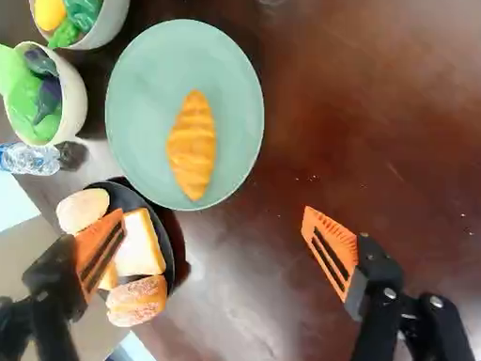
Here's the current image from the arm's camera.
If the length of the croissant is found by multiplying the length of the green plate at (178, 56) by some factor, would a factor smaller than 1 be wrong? no
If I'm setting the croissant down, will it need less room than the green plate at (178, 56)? yes
